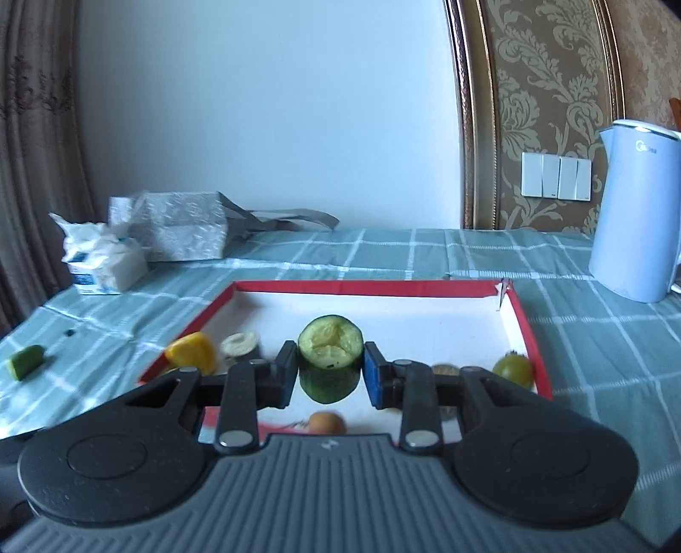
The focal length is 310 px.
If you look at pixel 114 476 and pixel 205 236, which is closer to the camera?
pixel 114 476

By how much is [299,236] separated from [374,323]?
1.039ft

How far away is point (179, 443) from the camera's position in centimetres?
5.1

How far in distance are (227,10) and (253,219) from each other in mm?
597

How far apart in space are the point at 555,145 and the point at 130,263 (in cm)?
84.3

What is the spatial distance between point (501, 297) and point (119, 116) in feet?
3.79

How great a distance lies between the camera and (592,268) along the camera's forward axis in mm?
347

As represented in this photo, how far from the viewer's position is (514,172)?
537mm

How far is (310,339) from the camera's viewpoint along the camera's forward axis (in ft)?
0.43

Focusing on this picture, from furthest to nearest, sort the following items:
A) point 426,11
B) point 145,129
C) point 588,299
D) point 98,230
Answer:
1. point 145,129
2. point 426,11
3. point 98,230
4. point 588,299

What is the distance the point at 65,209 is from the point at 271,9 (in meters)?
0.94

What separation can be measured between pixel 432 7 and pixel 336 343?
2.374 feet

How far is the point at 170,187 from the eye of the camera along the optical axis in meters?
0.86

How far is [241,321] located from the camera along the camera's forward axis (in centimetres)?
35.0

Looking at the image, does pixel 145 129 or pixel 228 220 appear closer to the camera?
pixel 228 220

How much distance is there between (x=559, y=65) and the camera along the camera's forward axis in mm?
407

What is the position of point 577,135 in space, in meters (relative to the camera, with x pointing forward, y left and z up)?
(0.457, -0.514, 0.280)

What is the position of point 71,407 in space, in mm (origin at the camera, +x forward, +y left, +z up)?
(225, 267, -142)

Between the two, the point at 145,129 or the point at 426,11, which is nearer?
the point at 426,11

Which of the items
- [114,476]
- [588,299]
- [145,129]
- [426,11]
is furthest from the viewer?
[145,129]

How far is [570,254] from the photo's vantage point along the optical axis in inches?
16.00

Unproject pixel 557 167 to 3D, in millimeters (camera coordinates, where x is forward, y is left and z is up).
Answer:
(494, -463, 209)

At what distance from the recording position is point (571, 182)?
1.624ft
